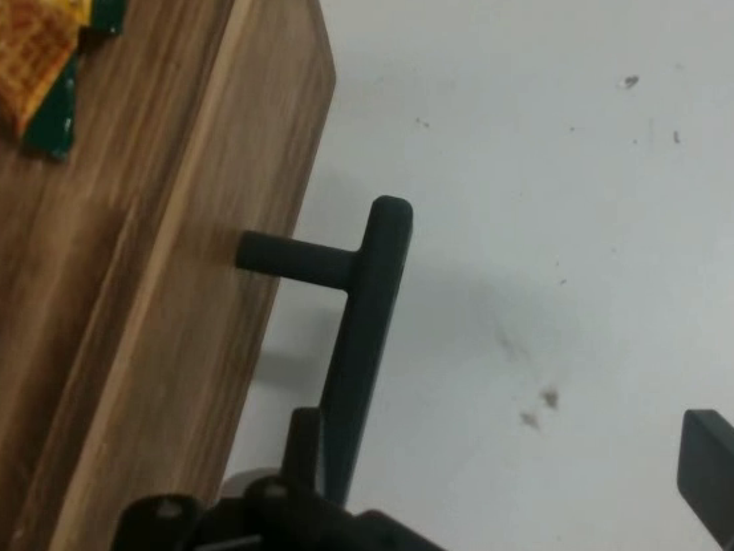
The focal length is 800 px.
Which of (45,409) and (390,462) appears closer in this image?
(45,409)

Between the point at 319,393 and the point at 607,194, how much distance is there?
0.148 meters

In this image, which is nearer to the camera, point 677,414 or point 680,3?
point 677,414

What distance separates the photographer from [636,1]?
37.0 centimetres

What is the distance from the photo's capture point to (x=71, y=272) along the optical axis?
0.202 meters

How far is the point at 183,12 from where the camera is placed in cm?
22.7

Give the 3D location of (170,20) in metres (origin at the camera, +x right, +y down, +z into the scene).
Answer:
(-0.054, -0.071, 0.225)

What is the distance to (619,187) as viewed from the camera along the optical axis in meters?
0.343

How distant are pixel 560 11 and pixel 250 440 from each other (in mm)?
237

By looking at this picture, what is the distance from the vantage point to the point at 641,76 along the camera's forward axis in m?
0.359

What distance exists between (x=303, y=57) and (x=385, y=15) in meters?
0.086

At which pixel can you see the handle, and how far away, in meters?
[370,315], 0.261 meters

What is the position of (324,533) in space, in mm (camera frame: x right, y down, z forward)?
(-6, 36, 112)

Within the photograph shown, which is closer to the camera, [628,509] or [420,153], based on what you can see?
[628,509]

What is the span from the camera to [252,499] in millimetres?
125

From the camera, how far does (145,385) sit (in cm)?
22.2

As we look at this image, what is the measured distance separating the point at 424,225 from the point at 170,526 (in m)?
0.245

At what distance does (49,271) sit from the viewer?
0.203 m
